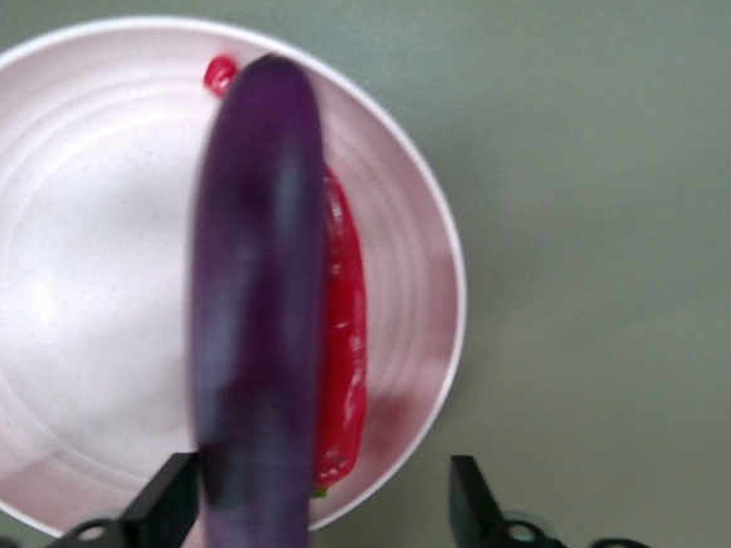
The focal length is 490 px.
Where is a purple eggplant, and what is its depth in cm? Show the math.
Location: (258, 317)
Endpoints: (188, 316), (322, 321)
Size in pixels = sqrt((322 - 188)^2 + (321 - 316)^2) = 134 px
Real size: about 3.9 cm
Depth = focal length * real size / size in pixels = 490 * 3.9 / 134 = 14.3 cm
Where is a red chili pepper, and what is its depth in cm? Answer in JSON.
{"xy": [343, 343], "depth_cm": 17.7}
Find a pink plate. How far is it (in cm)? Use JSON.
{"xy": [60, 292], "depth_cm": 17.9}
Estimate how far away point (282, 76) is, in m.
0.132
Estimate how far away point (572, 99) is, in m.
0.199
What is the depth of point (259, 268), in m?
0.129
